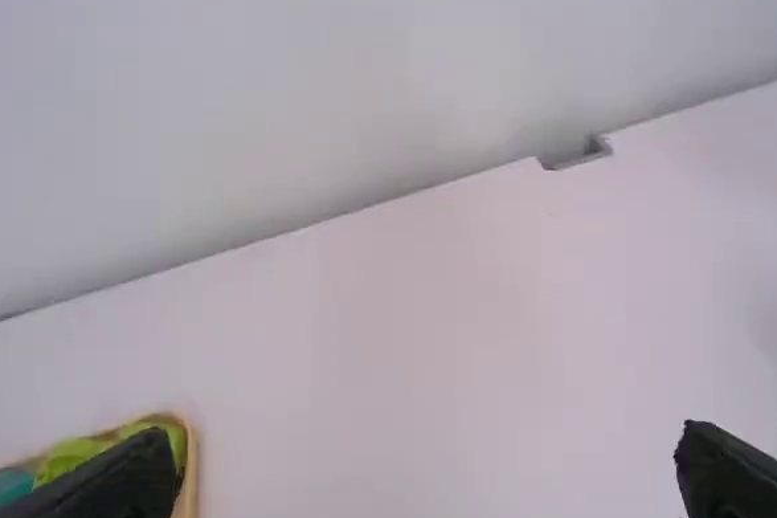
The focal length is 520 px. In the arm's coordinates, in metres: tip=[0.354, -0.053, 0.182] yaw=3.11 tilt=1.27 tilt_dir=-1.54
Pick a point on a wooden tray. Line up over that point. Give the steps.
Wooden tray: at (185, 504)
Where the gripper would land: below the image
Gap right in the image ~ -0.196 m
Gap up in the image ~ 0.085 m
Image right, in the arm's axes = (cos(yaw), sin(yaw)) = (cos(3.11), sin(3.11)) = (-1.000, 0.032)
Image up, in the arm's axes = (-sin(yaw), cos(yaw)) = (-0.032, -1.000)
Move = gap right * image right + gap up * image up = -0.196 * (-1.000, 0.032) + 0.085 * (-0.032, -1.000) = (0.193, -0.091) m
Target = tip + move = (0.354, -0.053) + (0.193, -0.091) = (0.547, -0.144) m
Length of the move = sqrt(0.193**2 + (-0.091)**2) = 0.213 m
Lined up already (within 0.02 m)? 0.213 >= 0.02, so no
